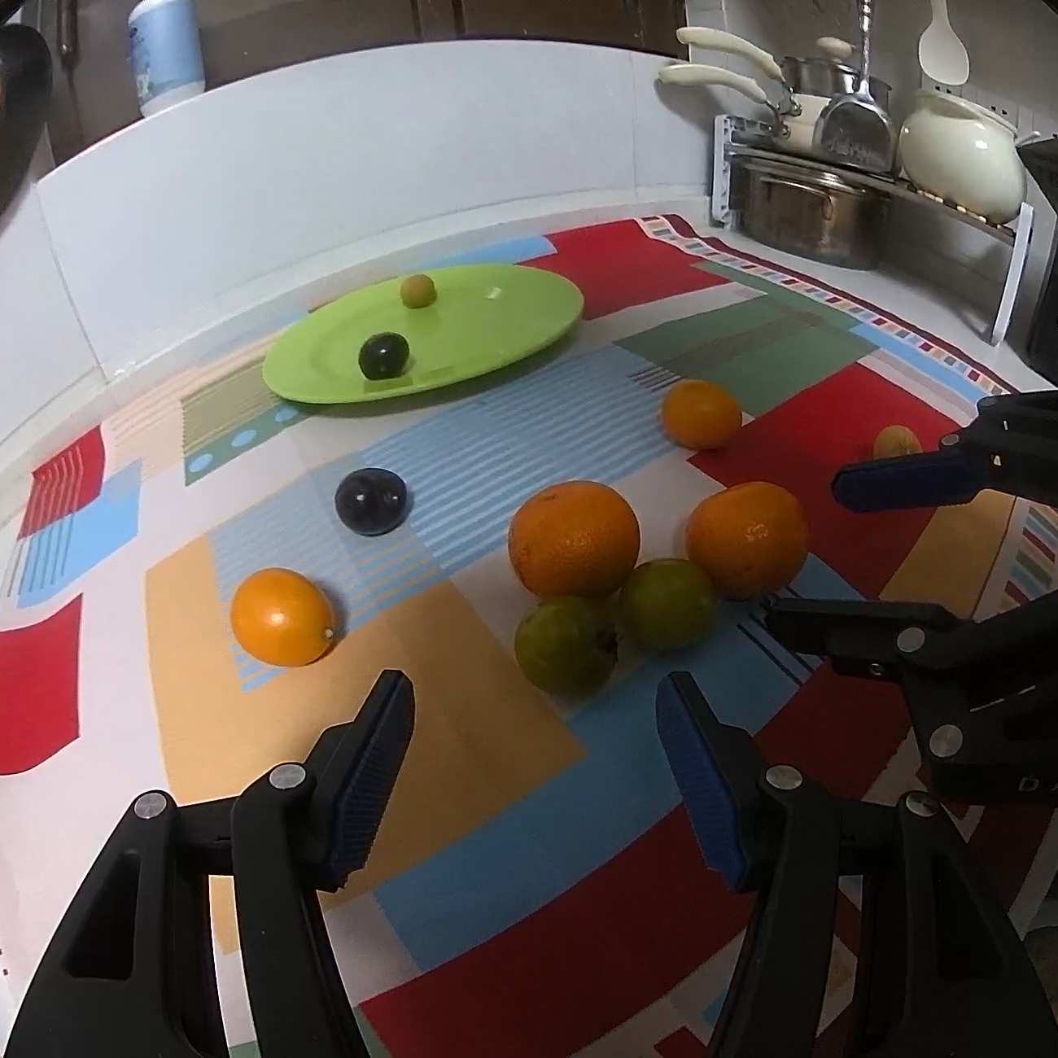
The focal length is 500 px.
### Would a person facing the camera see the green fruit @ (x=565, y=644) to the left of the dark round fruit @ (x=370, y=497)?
yes

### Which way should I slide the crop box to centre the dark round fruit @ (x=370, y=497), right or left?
left

